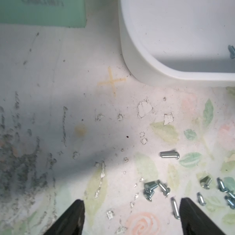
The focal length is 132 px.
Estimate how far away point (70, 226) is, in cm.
7.1
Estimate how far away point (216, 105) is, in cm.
19.2
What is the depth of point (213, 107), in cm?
19.1
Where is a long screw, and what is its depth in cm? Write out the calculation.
Position in the image: (175, 207)
Endpoints: (172, 197), (178, 219)
Size in pixels = √((178 − 172)² + (219 − 197)²) = 23 px
Physical size ≈ 3.0 cm
Depth = focal length × physical size ÷ size in pixels = 132 × 3.0 ÷ 23 = 17.2 cm
